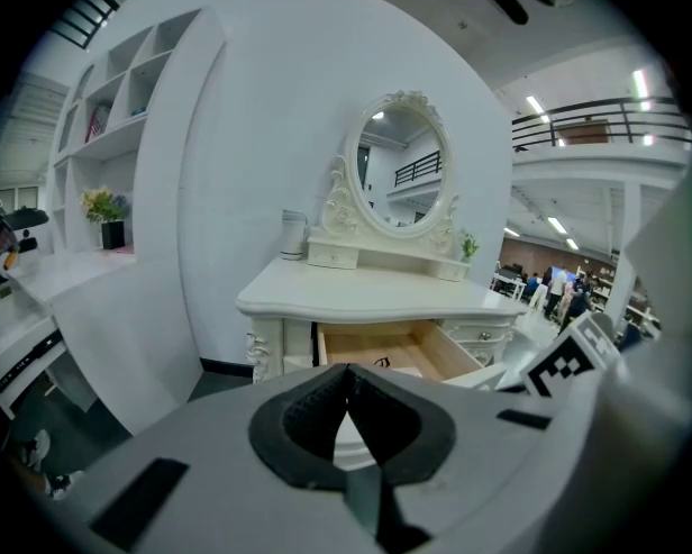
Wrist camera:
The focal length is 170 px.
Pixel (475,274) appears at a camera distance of 93 cm.
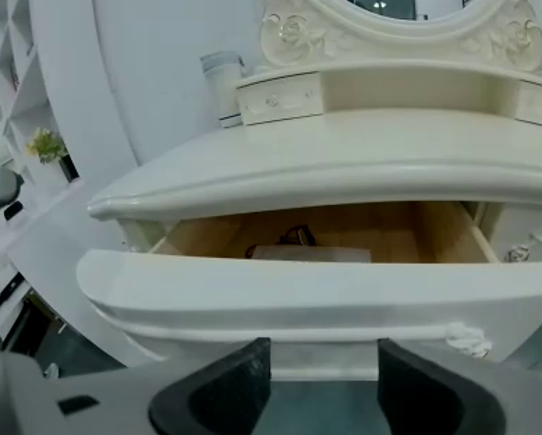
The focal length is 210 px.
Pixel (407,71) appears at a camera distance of 29 cm.
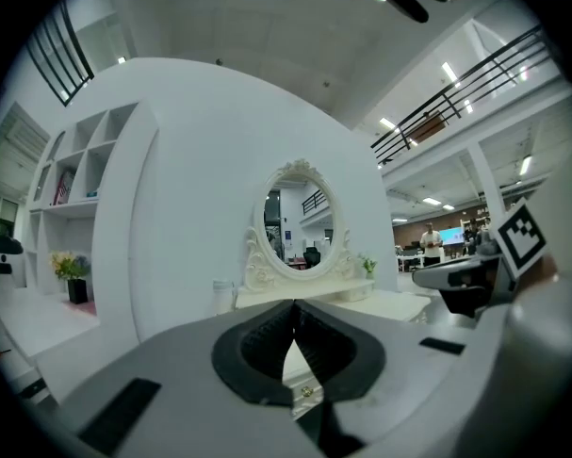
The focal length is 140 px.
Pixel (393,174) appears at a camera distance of 268 cm.
